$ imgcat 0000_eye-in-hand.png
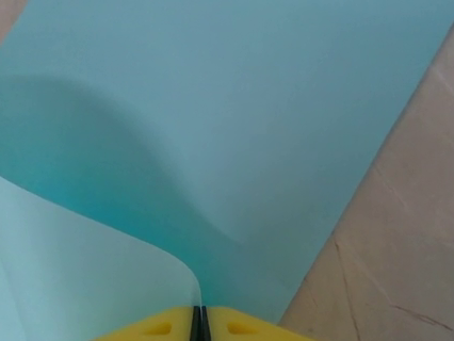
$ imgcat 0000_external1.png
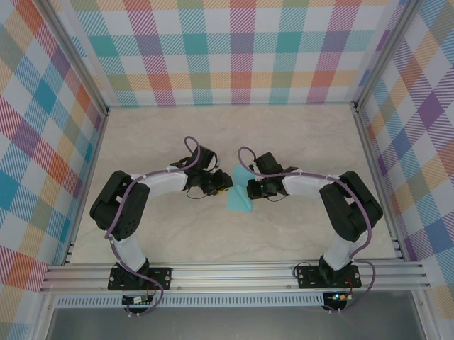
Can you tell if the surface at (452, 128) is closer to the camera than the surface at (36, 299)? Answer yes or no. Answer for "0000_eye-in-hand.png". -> Yes.
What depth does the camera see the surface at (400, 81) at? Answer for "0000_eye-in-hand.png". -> 8.5 centimetres.
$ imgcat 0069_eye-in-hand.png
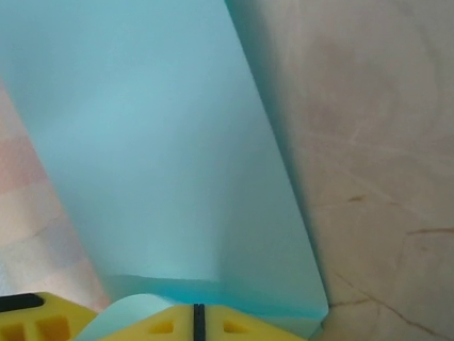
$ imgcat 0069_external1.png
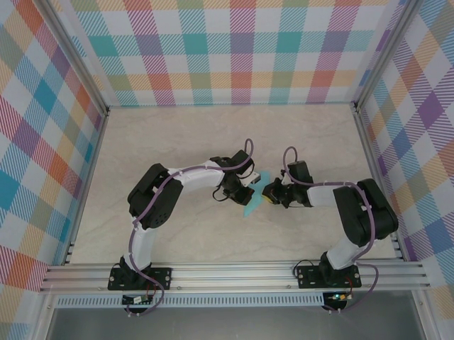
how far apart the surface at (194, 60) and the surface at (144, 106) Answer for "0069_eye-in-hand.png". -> 1.9 centimetres.
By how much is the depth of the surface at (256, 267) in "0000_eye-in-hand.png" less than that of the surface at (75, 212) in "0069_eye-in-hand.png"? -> 3.7 centimetres.
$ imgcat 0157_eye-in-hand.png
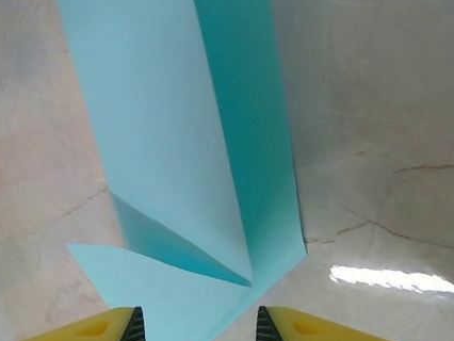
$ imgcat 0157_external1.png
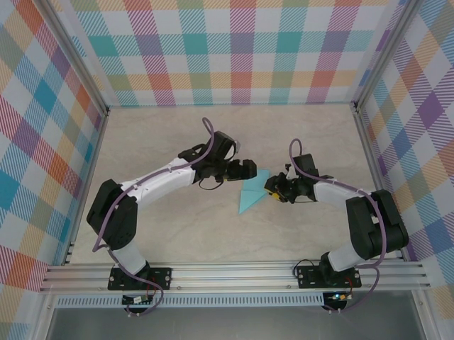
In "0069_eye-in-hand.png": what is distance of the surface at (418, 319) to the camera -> 6.5 centimetres.
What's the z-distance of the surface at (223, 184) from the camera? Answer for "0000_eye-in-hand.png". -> 9.7 centimetres.
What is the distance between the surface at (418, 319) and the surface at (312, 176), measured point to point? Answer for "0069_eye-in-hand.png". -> 2.7 centimetres.
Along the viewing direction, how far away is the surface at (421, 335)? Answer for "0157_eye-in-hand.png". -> 10.6 centimetres.
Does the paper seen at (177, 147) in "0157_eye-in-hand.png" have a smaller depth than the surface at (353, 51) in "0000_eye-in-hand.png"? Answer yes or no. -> No.
